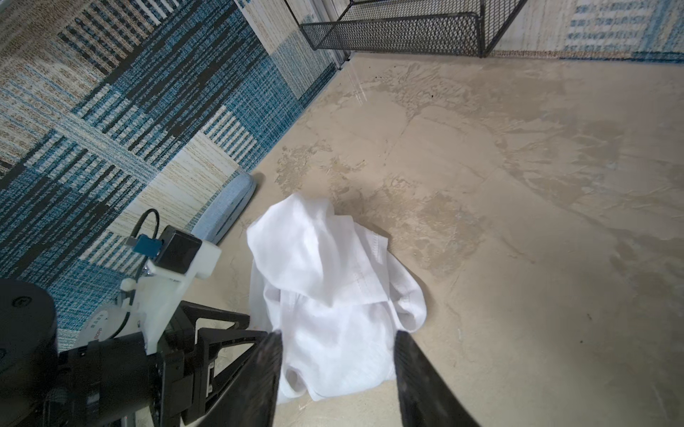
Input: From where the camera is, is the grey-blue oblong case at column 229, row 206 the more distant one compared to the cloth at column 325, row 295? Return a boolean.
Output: True
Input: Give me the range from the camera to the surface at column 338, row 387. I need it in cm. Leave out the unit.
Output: 22.4
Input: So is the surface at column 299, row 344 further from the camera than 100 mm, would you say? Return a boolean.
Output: True
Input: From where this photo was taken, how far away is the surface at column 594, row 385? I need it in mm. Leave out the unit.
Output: 167
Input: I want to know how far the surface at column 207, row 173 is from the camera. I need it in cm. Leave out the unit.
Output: 53.6
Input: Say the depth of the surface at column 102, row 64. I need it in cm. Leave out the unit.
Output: 37.5
